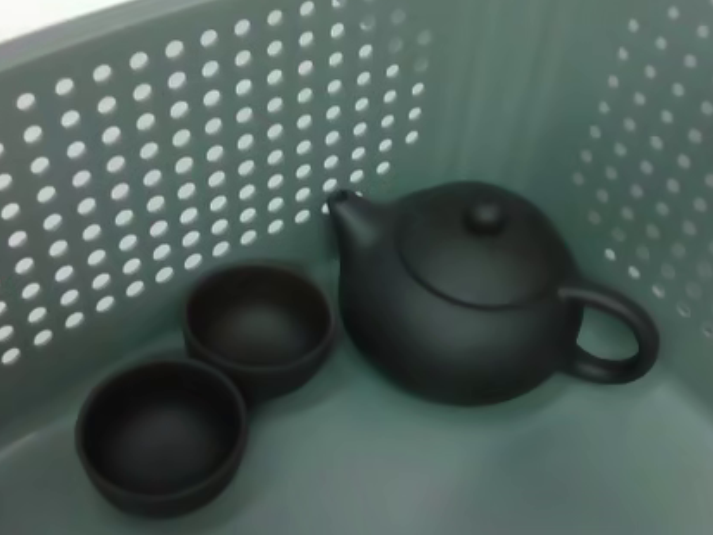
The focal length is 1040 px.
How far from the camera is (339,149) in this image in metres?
0.34

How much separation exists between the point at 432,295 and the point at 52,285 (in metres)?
0.11

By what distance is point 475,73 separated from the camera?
34.2 centimetres

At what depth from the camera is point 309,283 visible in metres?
0.35

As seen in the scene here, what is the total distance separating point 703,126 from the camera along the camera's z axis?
302 mm

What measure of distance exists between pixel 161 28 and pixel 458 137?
0.13 metres

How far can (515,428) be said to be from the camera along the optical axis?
1.141 feet

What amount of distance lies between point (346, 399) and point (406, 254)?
0.177 feet

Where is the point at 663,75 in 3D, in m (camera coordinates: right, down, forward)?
(0.091, -0.057, 0.304)

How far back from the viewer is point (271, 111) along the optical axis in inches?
12.48

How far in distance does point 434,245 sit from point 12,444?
14.3 centimetres

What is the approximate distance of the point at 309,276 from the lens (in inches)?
13.92

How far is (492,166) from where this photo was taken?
37.2 centimetres

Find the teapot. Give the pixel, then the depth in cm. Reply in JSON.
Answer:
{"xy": [472, 294], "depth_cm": 32.7}

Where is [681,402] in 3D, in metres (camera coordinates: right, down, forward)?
(0.112, 0.047, 0.359)
